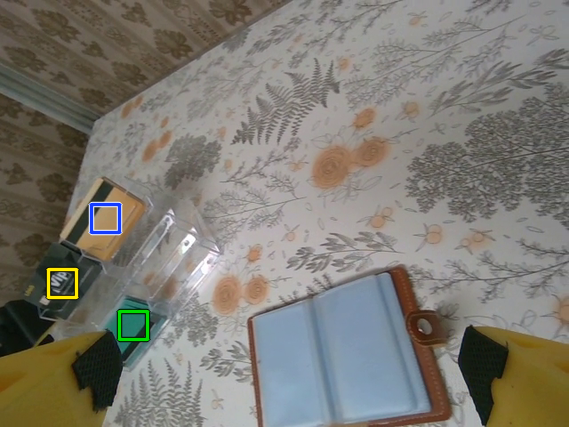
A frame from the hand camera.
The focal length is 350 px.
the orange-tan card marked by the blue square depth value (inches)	15
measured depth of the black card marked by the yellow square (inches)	15
